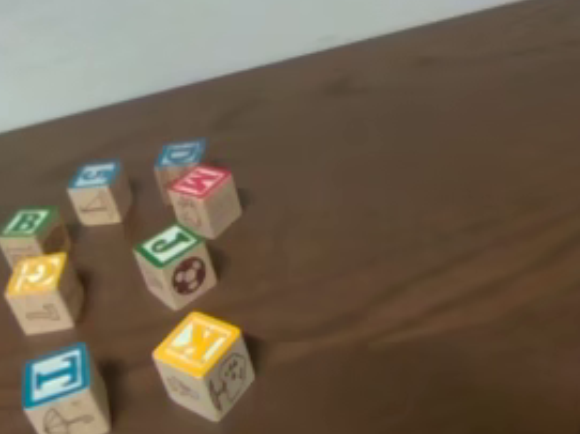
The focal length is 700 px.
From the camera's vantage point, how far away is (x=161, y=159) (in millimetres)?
443

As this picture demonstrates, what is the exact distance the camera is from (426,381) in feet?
1.00

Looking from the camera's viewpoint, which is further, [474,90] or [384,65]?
[384,65]

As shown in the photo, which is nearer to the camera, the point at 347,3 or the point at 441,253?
the point at 441,253

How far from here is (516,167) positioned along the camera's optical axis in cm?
41.9

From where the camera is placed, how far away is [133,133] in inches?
21.86

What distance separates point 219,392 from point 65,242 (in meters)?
0.18

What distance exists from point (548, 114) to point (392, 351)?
0.734 feet

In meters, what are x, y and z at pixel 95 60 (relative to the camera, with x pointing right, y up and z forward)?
(-0.172, 0.137, 0.591)

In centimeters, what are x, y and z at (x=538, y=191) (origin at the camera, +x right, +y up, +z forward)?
(13.6, 1.5, 39.6)

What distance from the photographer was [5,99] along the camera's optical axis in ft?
1.95

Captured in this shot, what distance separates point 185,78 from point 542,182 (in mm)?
334

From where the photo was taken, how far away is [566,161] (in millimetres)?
416

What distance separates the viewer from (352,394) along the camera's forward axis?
307 mm

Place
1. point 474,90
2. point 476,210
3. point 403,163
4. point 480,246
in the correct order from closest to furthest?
point 480,246
point 476,210
point 403,163
point 474,90

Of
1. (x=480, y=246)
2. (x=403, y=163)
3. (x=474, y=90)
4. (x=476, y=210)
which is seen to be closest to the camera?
(x=480, y=246)

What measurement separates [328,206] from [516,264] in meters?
0.12

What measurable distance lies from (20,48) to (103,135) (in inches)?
4.38

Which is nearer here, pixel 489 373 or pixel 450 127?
pixel 489 373

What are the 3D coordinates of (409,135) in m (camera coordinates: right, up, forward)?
(0.079, 0.055, 0.471)

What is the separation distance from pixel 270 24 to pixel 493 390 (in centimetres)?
40.1

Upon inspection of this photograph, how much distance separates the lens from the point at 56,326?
1.220 ft

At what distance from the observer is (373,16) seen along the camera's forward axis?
0.61m
